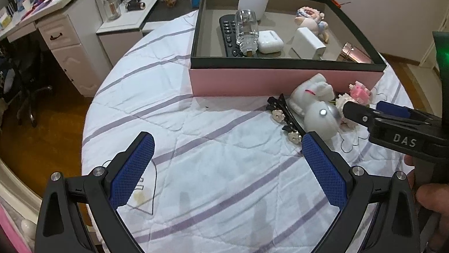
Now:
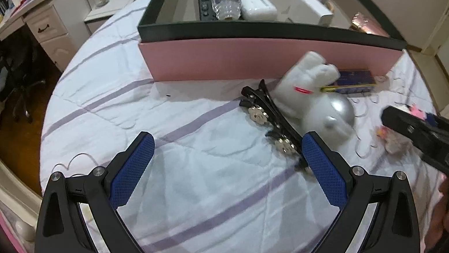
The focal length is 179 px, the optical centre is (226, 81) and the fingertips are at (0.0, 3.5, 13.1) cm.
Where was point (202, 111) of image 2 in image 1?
[234, 117]
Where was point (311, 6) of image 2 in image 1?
[309, 40]
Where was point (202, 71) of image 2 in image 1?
[231, 90]
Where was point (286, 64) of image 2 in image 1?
[291, 85]
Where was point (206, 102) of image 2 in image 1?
[236, 111]
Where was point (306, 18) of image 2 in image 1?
[305, 49]
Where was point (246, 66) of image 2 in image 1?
[263, 86]
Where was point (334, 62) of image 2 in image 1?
[328, 83]
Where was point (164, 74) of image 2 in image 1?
[202, 91]
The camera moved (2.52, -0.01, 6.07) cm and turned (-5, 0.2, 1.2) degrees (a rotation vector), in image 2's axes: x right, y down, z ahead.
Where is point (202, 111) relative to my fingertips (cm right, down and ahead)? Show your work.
Match in image 1: (234, 117)
Lens distortion: small
Without the rotation = (234, 117) rotated by (5, -0.2, -1.2) degrees = (234, 101)
Disparity in x = 234 − 202 = 32 px
Pixels from centre = 234 − 226 = 8 px
Depth = (focal length × move right − pixels from centre × move ahead) / disparity = (179 × 2.52 − 8 × 6.07) / 32 = (451.08 − 48.56) / 32 = 402.52 / 32 = 12.6 cm
Right of the camera = (x − centre x) × depth / focal length = (202 − 226) × 12.6 / 179 = -1.7 cm
Down from the camera = (y − centre y) × depth / focal length = (111 − 81) × 12.6 / 179 = 2.1 cm
From the fingertips = (right, down, depth) − fingertips = (-1.7, 2.1, 12.6) − (0.0, 3.5, 13.1) = (-1.7, -1.4, -0.5) cm
Would the fingertips close on that exact spot? maybe
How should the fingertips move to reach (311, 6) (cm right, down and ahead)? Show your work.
Match in image 1: (309, 40)
Lens distortion: too large to triangulate
Depth ≈ 16.5 cm
Right of the camera ≈ 9.1 cm
Down from the camera ≈ -8.0 cm
From the fingertips = (right, down, depth) − fingertips = (9.1, -8.0, 16.5) − (0.0, 3.5, 13.1) = (9.1, -11.5, 3.4) cm
Would the fingertips close on that exact spot? no
